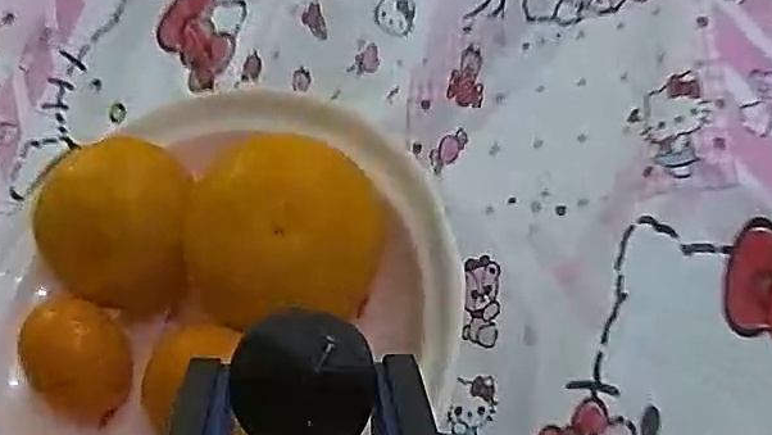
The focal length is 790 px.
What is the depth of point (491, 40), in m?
0.280
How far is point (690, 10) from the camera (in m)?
0.247
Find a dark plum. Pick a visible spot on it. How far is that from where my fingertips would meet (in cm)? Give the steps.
Where the fingertips would meet: pixel (308, 400), depth ≈ 12.9 cm
Dark plum: pixel (303, 383), depth ≈ 11.2 cm
Forward = object depth − fingertip depth = 11.2 − 12.9 = -1.7 cm
Right of the fingertips ≈ -0.1 cm
Down from the fingertips ≈ -0.8 cm
Total distance = √(forward² + right² + down²) = √((-1.7)² + (-0.1)² + (-0.8)²) = 1.9 cm
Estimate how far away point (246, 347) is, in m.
0.116
